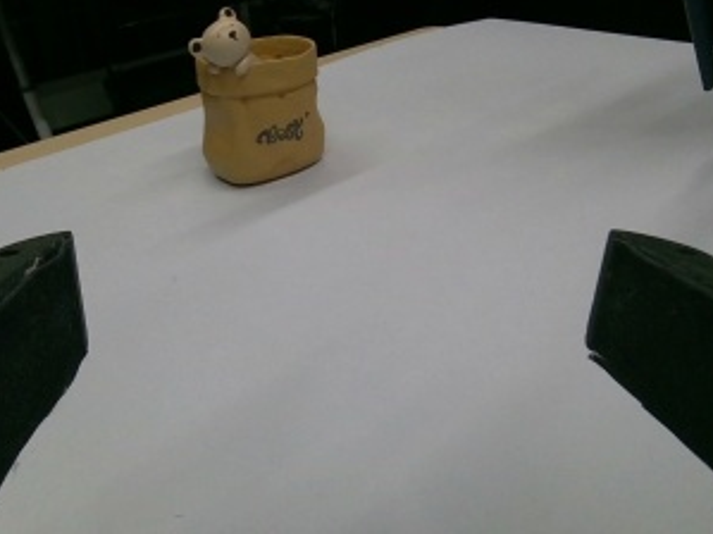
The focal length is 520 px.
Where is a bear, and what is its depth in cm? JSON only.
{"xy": [220, 44], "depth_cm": 28.6}
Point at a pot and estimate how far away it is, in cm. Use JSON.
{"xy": [258, 106], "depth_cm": 31.2}
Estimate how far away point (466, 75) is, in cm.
49.3
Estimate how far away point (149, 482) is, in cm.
17.2
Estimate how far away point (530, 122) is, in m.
0.39
